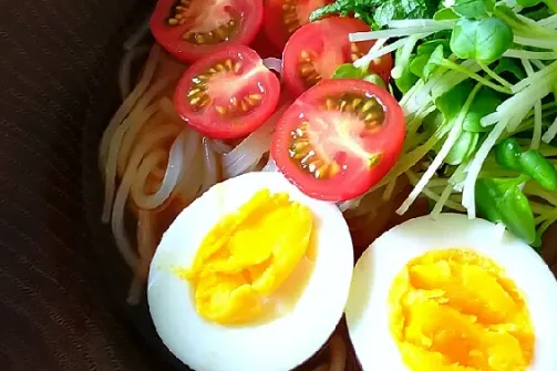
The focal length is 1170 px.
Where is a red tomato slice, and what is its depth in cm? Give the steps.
Location: (339, 138)
Edge pixels: (280, 171), (398, 105)
Span in pixels = √((398 − 280)² + (171 − 105)²) = 135 px
Physical span ≈ 2.9 cm
Depth = focal length × physical span / span in pixels = 1170 × 2.9 / 135 = 25.1 cm
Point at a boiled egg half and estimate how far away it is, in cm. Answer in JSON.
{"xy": [460, 330], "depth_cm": 24.1}
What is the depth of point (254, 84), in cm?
27.0
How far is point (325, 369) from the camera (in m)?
0.258
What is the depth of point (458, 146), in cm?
25.6
